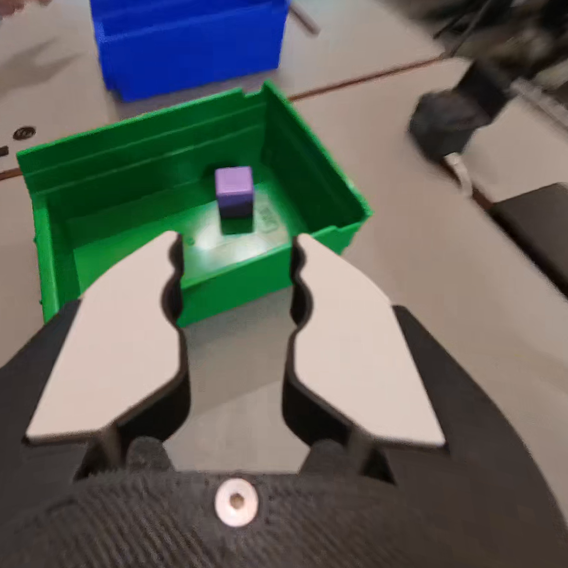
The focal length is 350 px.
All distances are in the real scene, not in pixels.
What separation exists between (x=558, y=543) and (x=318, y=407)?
37mm

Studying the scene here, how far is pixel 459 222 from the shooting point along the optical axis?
42.8 cm

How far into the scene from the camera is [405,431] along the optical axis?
70mm

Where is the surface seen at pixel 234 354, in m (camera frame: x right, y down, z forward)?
(-0.051, 0.065, 0.341)

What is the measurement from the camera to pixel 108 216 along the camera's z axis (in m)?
0.403

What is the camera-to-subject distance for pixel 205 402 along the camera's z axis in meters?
0.319

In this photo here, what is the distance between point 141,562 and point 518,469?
61 millimetres

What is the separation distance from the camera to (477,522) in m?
0.060

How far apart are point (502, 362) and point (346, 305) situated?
0.319 meters

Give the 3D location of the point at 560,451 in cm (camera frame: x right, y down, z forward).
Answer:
(21.4, 12.9, 32.5)

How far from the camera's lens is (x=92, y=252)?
380 mm

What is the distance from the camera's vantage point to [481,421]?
0.074m

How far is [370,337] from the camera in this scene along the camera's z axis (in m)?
0.089

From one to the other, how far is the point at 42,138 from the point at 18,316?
11.63 inches

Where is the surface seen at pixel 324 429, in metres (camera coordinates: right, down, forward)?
(0.007, 0.028, 0.074)

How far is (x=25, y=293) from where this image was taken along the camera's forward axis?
35.4cm
